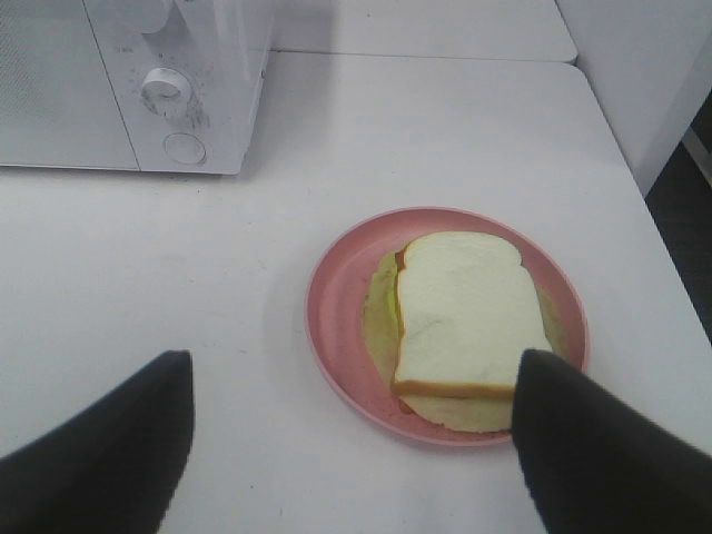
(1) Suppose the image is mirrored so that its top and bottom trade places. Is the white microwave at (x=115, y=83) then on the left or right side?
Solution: left
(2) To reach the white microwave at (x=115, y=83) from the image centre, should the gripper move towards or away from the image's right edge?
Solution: away from
